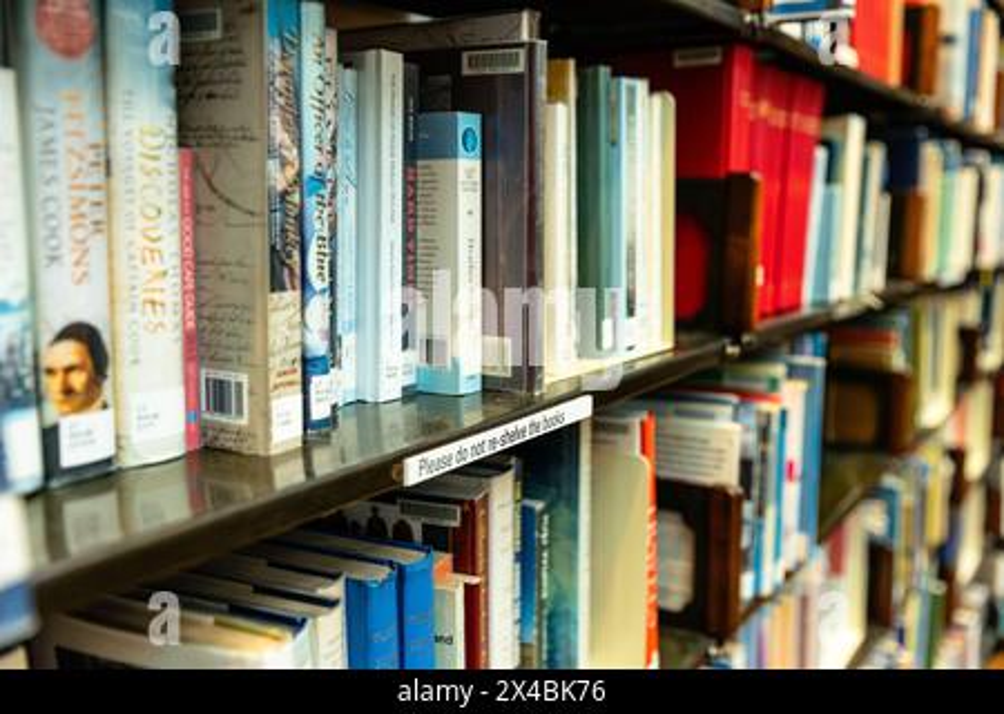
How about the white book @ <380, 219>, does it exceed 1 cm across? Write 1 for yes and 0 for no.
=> 1
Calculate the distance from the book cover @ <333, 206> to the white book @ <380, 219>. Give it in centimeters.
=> Around 7.1 cm.
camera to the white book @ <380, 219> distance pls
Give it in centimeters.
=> Depth: 102.1 cm.
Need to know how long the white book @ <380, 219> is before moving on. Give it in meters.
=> My estimate is 0.228 m.
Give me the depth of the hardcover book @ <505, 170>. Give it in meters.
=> It's roughly 1.050 m from the lens.
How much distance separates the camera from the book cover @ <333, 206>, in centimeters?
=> The camera is 95.3 cm from the book cover @ <333, 206>.
